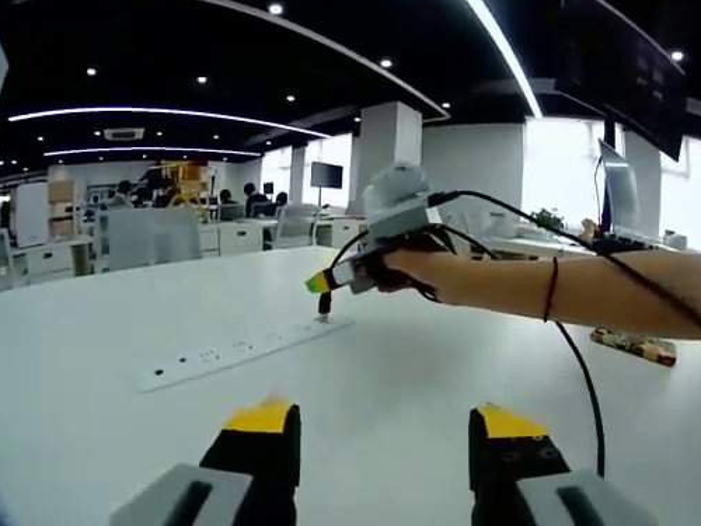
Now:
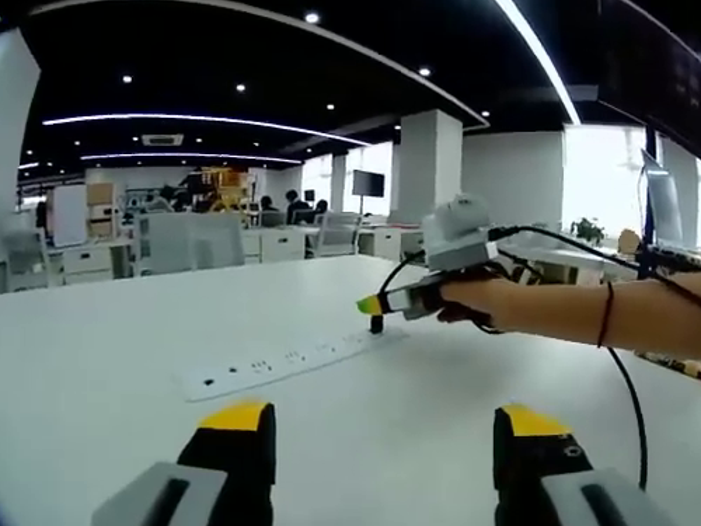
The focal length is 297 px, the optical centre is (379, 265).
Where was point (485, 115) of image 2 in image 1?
[446, 107]
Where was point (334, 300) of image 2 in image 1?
[290, 290]
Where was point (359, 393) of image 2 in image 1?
[308, 380]
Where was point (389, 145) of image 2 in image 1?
[348, 136]
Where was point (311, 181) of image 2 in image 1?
[271, 174]
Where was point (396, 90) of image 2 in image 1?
[356, 82]
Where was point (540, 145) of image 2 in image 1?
[500, 137]
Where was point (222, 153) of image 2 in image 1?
[182, 146]
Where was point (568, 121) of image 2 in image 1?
[529, 113]
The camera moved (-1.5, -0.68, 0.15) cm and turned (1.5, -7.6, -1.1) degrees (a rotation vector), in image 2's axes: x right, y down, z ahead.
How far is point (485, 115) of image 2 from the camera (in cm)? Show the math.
Match in image 1: (446, 107)
Lens distortion: too large to triangulate
Depth by eye ≈ 418.9 cm
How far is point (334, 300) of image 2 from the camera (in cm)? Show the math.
Match in image 1: (290, 290)
Lens distortion: small
Corrected for the turn = (290, 290) rotated by (-1.5, 7.6, 1.1) degrees = (331, 296)
Disparity in y = 296 - 300 = -4 px, too small to triangulate
Depth by eye ≈ 54.4 cm
